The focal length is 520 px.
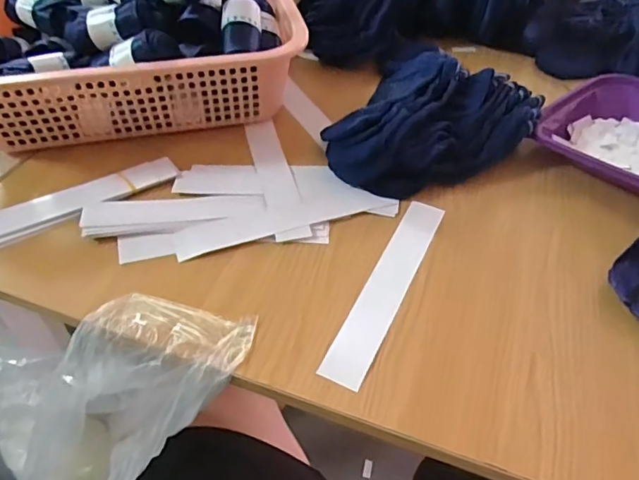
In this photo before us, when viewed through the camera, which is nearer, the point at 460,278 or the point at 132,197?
the point at 460,278

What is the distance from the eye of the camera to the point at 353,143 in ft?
1.742

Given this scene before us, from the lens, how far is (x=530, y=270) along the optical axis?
0.484m

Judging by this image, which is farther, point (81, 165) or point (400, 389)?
point (81, 165)

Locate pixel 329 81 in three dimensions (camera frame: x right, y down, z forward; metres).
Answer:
(0.014, -0.213, 0.702)

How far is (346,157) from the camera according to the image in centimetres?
53.9

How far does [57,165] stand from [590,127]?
0.618 metres

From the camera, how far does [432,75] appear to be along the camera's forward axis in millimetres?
578

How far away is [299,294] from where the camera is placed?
45.7 centimetres

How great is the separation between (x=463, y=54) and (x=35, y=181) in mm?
578

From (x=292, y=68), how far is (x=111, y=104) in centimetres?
26.5

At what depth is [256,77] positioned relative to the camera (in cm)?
55.8

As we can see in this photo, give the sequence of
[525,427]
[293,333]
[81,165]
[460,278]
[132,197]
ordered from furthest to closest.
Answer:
[81,165]
[132,197]
[460,278]
[293,333]
[525,427]

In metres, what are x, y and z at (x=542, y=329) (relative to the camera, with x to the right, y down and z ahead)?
(0.188, 0.075, 0.439)

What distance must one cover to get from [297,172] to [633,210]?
343 mm

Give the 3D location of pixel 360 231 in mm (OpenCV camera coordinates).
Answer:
(39, -9, 504)

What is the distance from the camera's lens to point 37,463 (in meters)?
0.489

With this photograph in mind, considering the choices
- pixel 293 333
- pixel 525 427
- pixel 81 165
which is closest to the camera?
pixel 525 427

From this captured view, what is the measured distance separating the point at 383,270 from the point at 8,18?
23.68 inches

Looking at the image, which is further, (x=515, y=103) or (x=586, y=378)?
(x=515, y=103)

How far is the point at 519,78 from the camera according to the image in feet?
2.331

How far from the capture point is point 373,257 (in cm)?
48.2

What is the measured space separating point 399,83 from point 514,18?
23.4 centimetres
